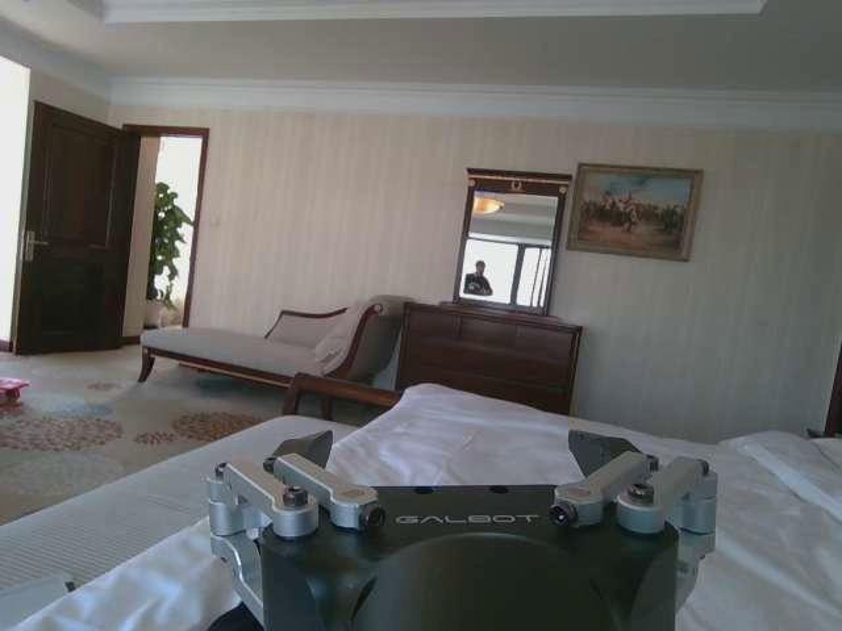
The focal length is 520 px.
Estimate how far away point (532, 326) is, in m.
3.237
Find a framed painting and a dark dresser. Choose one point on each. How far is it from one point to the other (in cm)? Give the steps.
Framed painting: pixel (636, 210), depth ≈ 347.6 cm
Dark dresser: pixel (495, 354), depth ≈ 330.1 cm
Gap across the image ≈ 136.3 cm
Depth gap = 347.6 − 330.1 = 17.5 cm
Straight-line distance = √(gap across the image² + depth gap²) = √(136.3² + 17.5²) = 137.4 cm
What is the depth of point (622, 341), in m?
3.537
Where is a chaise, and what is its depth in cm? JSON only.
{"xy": [346, 342], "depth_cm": 334.7}
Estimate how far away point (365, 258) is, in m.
4.032
